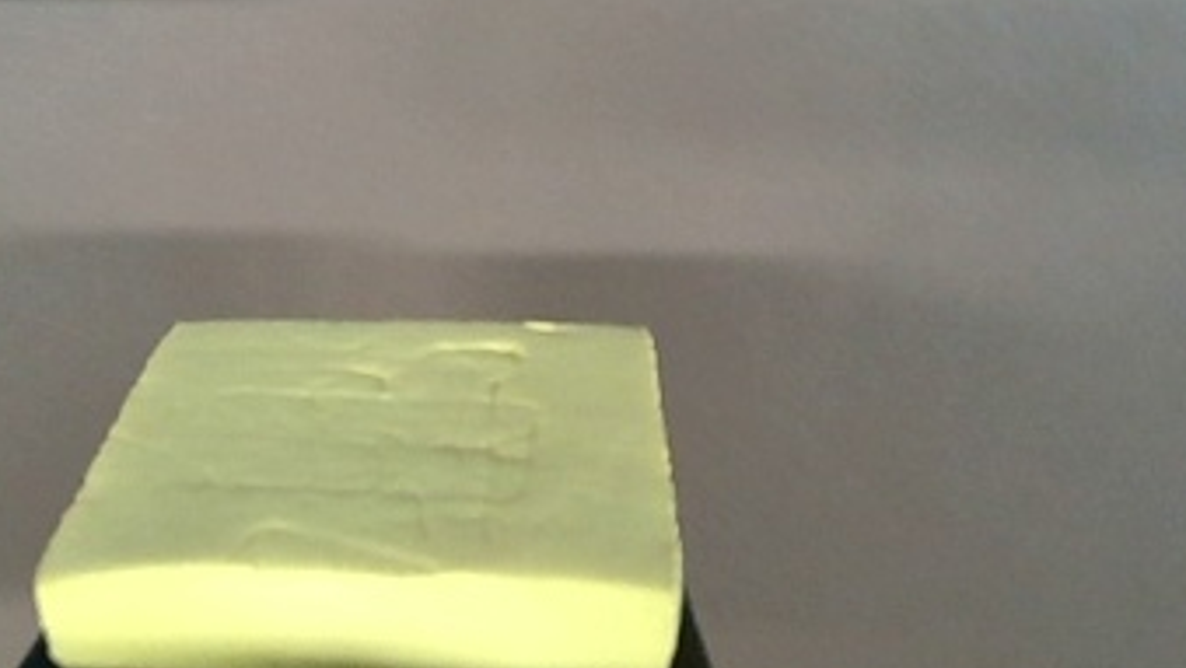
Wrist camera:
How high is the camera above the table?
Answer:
It's 9.7 inches up.
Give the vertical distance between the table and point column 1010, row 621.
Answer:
Its height is 0.0 inches.
